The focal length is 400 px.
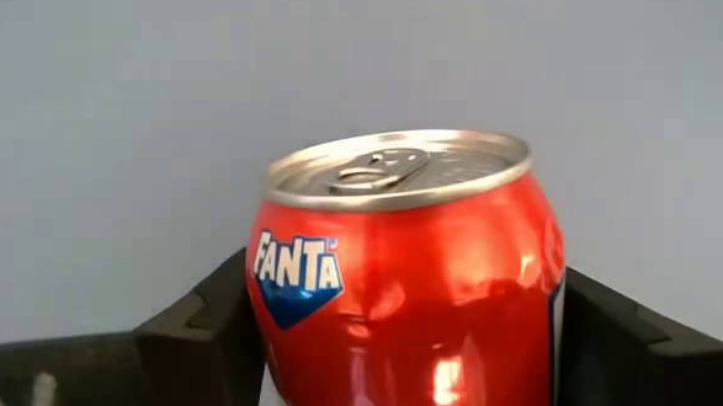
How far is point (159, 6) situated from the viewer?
0.503ft

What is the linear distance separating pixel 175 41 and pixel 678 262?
0.246 metres

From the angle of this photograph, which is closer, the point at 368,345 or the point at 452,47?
the point at 368,345

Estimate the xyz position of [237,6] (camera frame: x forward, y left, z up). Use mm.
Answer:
(159, 49, 78)

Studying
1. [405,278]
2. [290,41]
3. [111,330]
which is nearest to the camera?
[405,278]

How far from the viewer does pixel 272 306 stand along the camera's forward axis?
0.072 metres

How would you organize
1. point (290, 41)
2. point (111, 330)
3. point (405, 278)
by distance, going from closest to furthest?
point (405, 278) < point (111, 330) < point (290, 41)

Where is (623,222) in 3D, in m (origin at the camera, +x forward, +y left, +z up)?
(0.186, -0.125, -0.009)

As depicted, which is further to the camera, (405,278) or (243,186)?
(243,186)

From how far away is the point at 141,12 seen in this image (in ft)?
0.498

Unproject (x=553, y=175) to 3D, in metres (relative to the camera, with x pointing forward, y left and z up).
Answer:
(0.181, -0.088, 0.013)

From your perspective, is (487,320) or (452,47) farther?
(452,47)

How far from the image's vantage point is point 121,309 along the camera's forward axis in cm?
14.3

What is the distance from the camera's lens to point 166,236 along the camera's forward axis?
0.148m

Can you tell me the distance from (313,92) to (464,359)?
0.407 feet

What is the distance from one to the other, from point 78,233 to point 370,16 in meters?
0.139

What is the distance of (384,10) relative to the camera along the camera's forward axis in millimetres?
170

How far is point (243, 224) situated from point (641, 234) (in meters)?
0.183

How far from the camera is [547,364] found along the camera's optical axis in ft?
0.253

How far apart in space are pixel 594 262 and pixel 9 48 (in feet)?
0.815

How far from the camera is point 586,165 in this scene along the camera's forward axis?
184mm

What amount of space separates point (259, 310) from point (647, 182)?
7.76 inches

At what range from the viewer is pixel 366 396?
68mm
